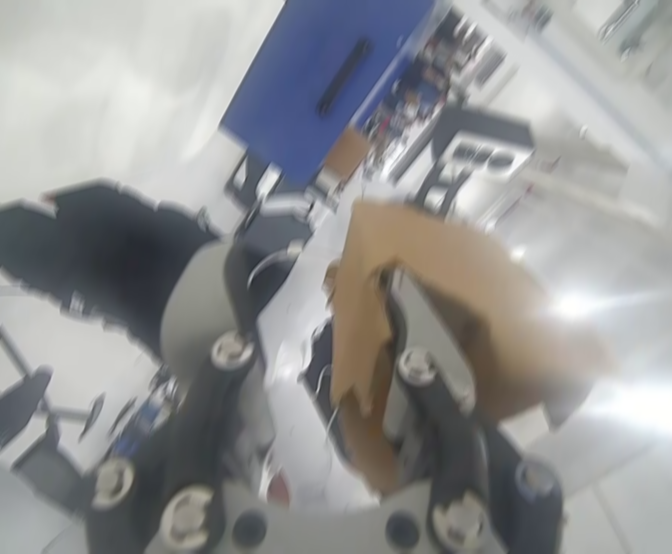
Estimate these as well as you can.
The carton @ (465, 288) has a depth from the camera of 14.5 centimetres.
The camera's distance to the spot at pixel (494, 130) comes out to 25.4 centimetres.
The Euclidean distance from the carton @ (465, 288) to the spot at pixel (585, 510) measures 598.8 centimetres.
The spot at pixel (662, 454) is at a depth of 399.3 centimetres.
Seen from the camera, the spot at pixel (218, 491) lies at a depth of 6.2 centimetres.
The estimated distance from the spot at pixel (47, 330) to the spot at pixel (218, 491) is 244.2 centimetres.
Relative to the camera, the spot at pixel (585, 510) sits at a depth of 434.9 centimetres.
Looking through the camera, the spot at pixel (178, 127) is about 44.4 centimetres away.
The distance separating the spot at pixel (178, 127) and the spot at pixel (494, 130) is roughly 37.1 centimetres.
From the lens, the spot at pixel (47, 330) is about 191.0 centimetres away.
